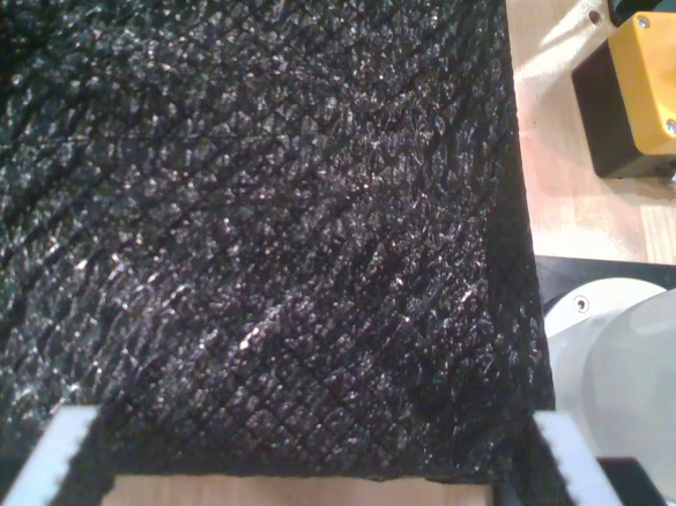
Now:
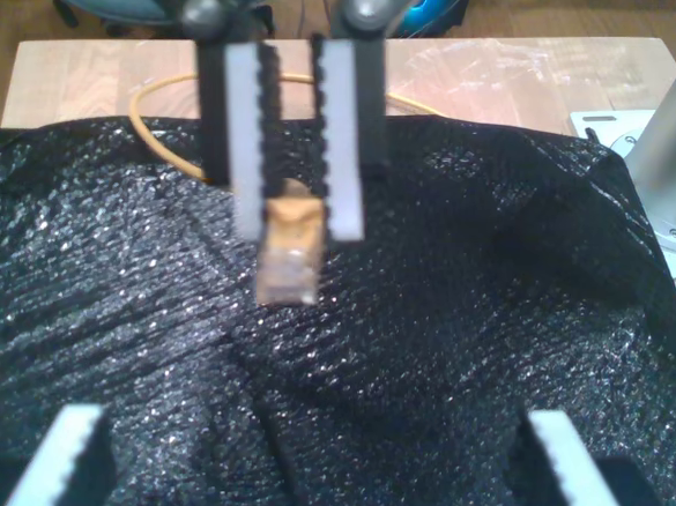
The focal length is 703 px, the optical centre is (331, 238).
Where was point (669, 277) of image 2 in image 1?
out of view
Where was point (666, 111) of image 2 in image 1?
out of view
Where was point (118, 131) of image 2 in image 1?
out of view
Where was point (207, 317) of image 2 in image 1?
out of view
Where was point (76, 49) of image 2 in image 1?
out of view
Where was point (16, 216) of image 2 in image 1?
out of view
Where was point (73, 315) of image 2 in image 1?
out of view
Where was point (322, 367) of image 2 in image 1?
out of view
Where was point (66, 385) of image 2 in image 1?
out of view
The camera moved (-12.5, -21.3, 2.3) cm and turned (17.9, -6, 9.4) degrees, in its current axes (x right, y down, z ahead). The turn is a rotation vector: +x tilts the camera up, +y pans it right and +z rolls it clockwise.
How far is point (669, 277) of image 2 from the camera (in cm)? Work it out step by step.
Match in image 1: out of view, so can't triangulate
Estimated depth ≈ 43.5 cm
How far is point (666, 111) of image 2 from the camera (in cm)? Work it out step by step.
Match in image 1: out of view, so can't triangulate
Estimated depth ≈ 51.3 cm
